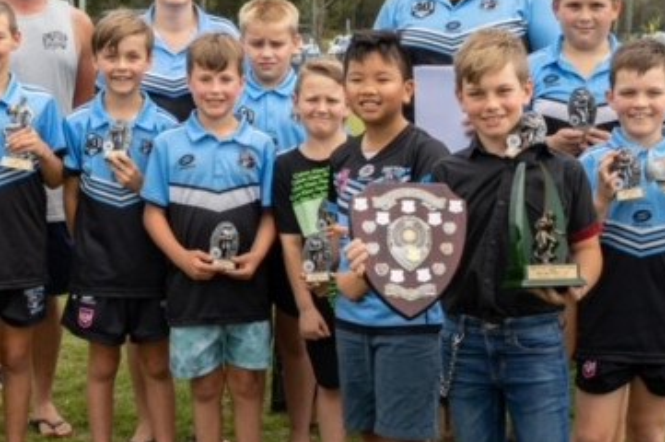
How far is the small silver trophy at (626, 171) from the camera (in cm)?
353.1
